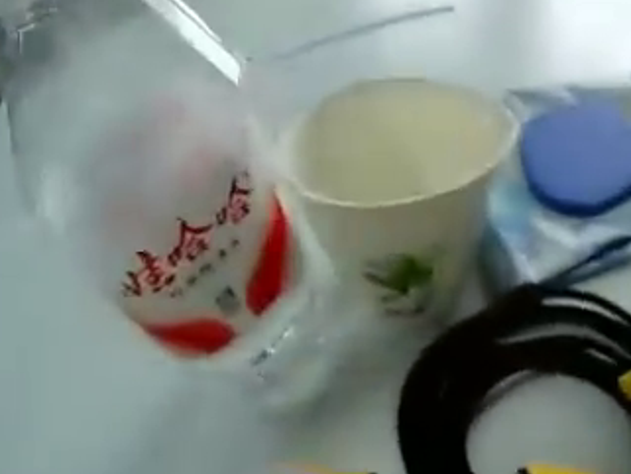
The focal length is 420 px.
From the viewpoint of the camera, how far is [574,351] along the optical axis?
135mm

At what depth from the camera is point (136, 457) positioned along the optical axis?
15.8 cm

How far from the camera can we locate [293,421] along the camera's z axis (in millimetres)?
154

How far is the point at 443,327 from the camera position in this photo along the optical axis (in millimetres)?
164

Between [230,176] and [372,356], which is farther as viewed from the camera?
[372,356]

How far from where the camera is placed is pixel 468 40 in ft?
1.103

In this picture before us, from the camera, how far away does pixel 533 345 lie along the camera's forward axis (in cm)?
14.1

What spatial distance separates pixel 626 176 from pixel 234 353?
0.700ft

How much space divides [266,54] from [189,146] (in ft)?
1.136

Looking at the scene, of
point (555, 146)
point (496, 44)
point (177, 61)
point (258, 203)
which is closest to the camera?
point (177, 61)

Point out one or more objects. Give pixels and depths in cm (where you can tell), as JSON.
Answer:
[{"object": "blue pouch", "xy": [612, 166], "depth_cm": 18.7}, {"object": "coiled black cable", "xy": [543, 402]}, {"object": "paper cup", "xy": [396, 195]}, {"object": "clear water bottle", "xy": [160, 187]}]

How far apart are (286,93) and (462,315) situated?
228 mm

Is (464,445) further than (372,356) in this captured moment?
No

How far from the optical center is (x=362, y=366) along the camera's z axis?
16.2 centimetres

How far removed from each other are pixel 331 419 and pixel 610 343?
0.381 feet

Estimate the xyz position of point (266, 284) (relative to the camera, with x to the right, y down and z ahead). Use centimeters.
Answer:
(-1.3, 1.2, 10.5)

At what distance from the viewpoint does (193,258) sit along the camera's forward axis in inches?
3.37

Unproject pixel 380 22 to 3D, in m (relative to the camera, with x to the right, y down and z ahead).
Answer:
(0.052, -0.223, 0.391)
